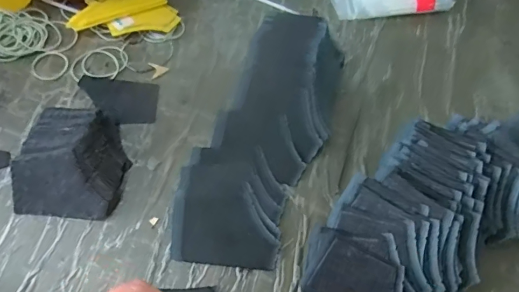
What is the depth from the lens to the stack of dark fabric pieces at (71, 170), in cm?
43.6
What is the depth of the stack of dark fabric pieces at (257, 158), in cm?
45.6
